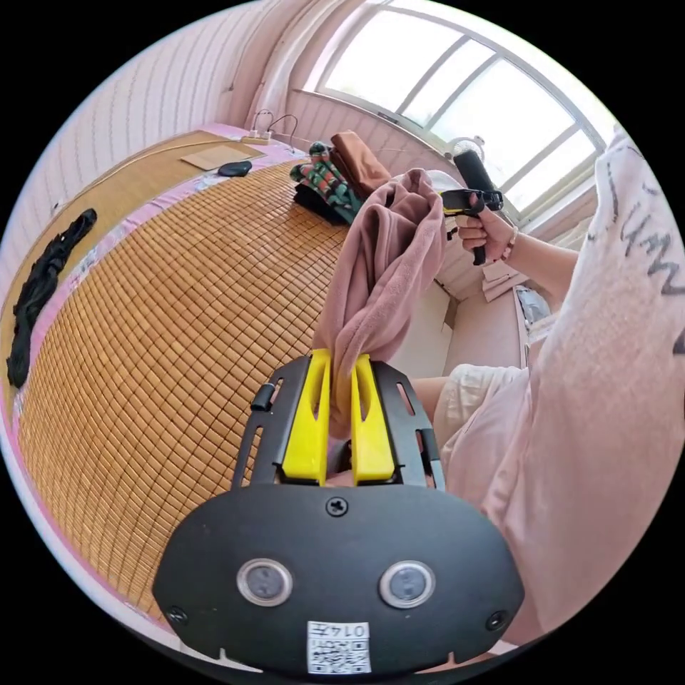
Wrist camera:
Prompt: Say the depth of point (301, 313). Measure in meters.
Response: 0.547 meters

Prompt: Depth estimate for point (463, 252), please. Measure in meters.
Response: 1.545 meters

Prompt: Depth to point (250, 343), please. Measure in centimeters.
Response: 46.4 centimeters

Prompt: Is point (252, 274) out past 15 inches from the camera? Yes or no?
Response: yes

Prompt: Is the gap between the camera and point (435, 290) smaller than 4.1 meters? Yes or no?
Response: yes

